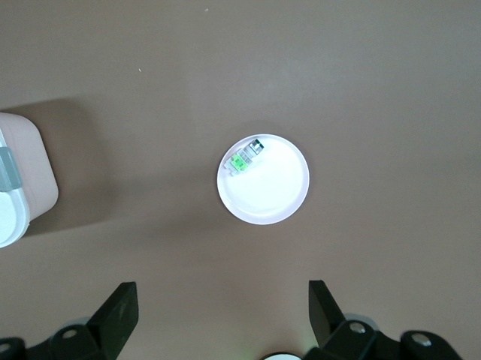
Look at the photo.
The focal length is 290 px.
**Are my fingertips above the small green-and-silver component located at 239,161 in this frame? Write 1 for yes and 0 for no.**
0

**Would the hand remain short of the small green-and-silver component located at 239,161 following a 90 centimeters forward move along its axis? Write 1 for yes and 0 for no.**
0

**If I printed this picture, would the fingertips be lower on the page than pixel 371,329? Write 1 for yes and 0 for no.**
0

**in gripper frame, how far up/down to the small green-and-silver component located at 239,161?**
5.1 centimeters up

